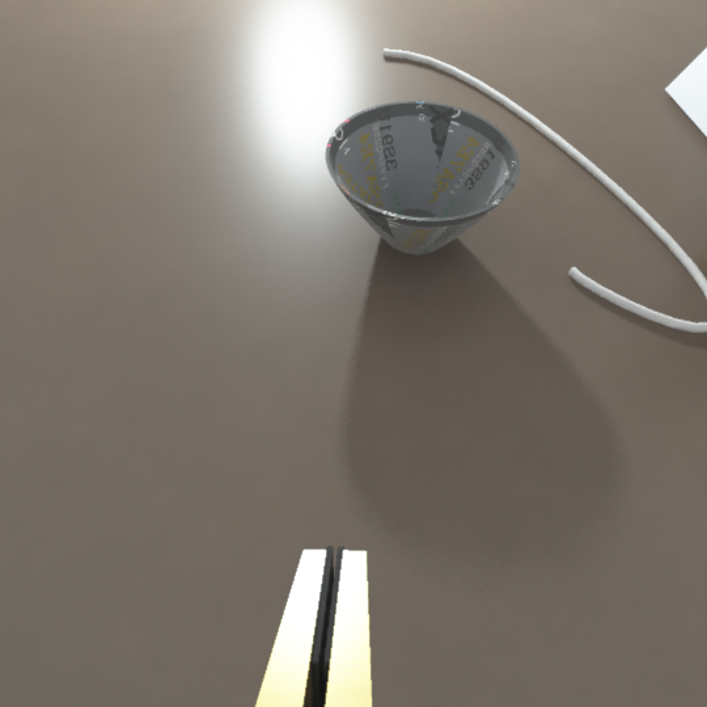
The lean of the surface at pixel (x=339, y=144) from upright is 27°.
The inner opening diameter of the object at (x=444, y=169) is 10 cm.
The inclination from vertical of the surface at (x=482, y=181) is 32°.
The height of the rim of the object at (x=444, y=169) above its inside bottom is 5 cm.
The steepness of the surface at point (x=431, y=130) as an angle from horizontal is 60°.
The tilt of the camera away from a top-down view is 40°.
